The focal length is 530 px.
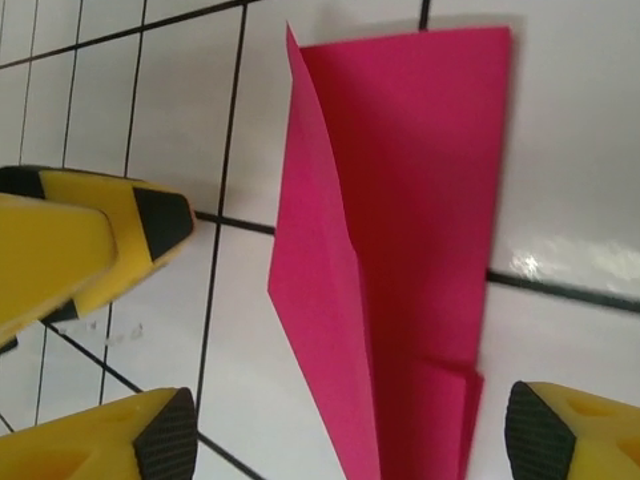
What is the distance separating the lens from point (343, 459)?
0.603 feet

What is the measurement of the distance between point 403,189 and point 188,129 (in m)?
0.140

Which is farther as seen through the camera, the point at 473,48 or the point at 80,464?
the point at 473,48

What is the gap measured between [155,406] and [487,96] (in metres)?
0.118

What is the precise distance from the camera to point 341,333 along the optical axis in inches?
7.30

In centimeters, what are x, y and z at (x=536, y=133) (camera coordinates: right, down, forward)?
(5.9, -2.9, 13.9)

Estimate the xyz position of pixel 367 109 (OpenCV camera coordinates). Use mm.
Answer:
(16, -44, 176)

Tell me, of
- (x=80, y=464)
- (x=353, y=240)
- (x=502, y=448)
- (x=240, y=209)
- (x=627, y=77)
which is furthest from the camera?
(x=240, y=209)

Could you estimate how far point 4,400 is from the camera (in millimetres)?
450

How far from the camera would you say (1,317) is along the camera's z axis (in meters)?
0.122

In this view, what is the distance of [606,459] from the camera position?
63 millimetres

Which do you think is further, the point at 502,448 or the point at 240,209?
the point at 240,209

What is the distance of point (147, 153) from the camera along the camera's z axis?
0.294 m

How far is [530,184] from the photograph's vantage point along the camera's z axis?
0.461ft

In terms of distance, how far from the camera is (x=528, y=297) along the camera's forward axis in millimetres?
140

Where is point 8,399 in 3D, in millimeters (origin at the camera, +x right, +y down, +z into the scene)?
(-256, 131, 445)

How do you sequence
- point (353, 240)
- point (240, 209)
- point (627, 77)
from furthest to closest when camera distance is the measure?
point (240, 209) → point (353, 240) → point (627, 77)

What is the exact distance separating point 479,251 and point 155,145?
200 mm

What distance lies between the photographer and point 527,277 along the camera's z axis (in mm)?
140

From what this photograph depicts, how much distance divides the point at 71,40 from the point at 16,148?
13.0 cm

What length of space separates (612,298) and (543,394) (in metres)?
0.058

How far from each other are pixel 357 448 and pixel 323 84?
5.01 inches
